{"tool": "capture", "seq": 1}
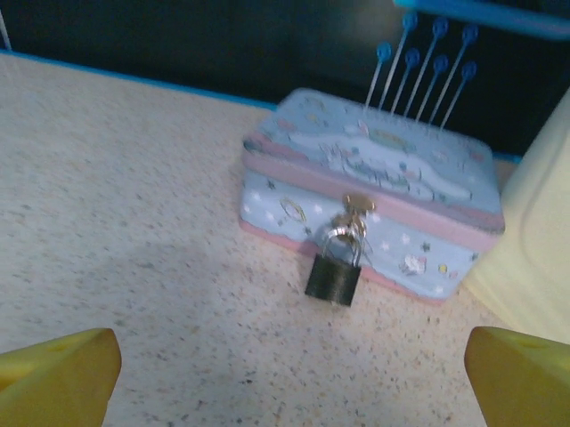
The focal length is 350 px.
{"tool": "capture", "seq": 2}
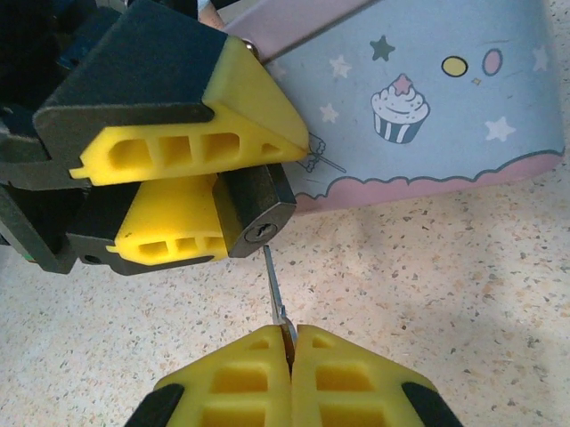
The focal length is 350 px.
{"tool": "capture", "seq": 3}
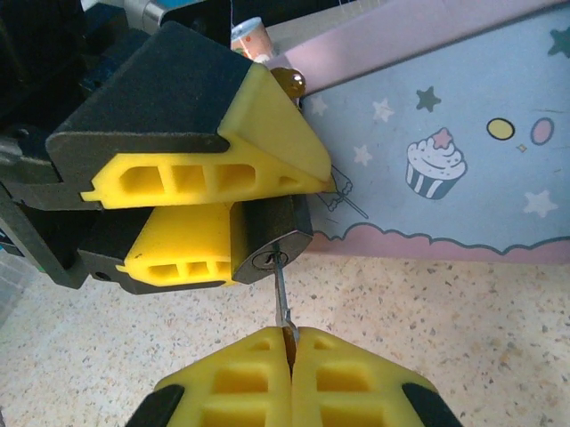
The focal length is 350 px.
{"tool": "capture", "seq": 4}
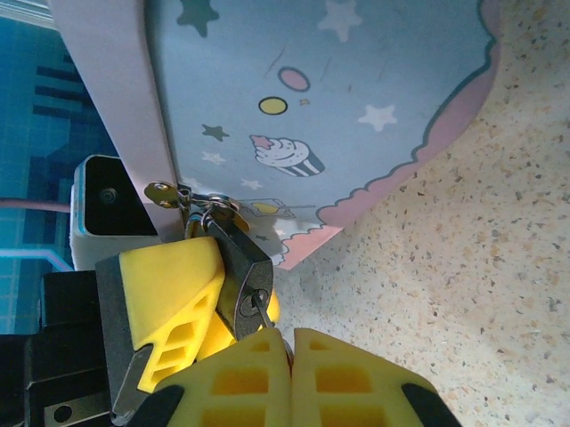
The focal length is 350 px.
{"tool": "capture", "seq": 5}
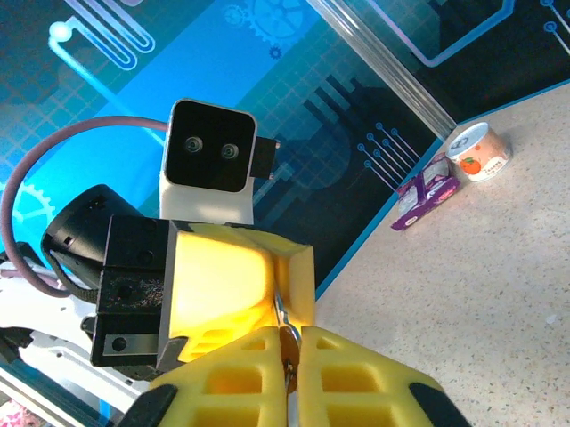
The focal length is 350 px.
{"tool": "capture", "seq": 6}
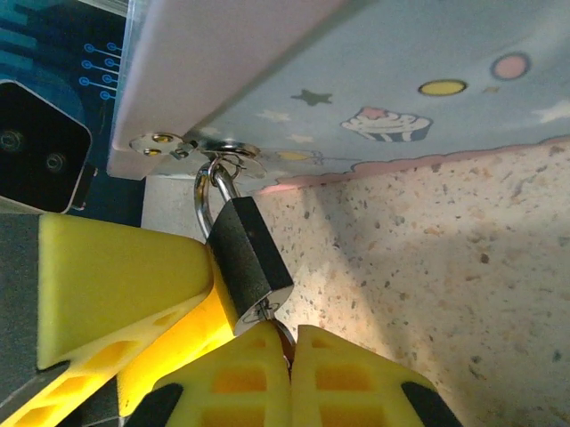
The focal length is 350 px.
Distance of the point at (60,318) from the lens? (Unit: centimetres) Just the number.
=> 6.7
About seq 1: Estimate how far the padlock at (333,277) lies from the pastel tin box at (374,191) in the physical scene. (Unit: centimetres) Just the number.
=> 6.1
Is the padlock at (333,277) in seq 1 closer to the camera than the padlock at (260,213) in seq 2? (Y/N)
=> N
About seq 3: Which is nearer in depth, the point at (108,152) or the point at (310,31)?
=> point at (108,152)
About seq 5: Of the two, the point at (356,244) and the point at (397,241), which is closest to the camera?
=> point at (397,241)
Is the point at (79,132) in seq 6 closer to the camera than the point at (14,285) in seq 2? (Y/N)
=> Y
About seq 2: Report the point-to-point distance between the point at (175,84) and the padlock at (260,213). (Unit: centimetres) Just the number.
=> 4.0
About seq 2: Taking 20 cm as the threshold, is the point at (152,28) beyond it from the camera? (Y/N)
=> N
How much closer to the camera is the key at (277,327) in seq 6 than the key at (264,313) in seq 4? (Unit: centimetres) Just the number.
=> 3.2
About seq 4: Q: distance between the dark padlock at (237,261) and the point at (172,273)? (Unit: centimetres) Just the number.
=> 2.1
